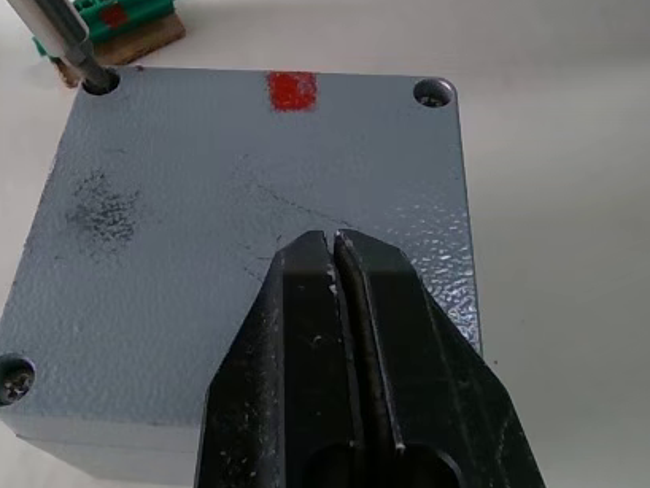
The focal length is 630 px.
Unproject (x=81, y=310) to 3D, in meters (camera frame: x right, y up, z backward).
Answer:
(-0.040, -0.011, -0.099)

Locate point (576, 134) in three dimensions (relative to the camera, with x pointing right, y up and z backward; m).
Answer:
(0.076, 0.033, -0.193)

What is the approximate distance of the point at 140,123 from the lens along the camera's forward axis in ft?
0.389

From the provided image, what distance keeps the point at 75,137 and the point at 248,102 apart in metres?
0.035

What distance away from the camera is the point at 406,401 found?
6.3 centimetres

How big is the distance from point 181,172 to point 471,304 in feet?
0.183

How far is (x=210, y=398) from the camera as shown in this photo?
67 mm

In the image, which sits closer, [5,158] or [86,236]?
[86,236]

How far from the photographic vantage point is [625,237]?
177 millimetres

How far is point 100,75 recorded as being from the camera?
0.119 meters

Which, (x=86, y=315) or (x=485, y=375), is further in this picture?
(x=86, y=315)

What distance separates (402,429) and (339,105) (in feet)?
0.252

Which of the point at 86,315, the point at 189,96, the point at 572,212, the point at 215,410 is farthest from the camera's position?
the point at 572,212

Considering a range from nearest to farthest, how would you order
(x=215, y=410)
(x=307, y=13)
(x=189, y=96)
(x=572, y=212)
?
1. (x=215, y=410)
2. (x=189, y=96)
3. (x=572, y=212)
4. (x=307, y=13)

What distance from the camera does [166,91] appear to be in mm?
123

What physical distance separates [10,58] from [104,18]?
3.8cm

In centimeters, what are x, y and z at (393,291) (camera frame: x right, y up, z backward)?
(0.8, -0.6, -7.8)

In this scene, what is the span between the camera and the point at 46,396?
0.302 feet

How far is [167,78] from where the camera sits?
4.90 inches

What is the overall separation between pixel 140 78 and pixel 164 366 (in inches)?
2.43

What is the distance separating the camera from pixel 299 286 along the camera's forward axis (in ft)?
0.260
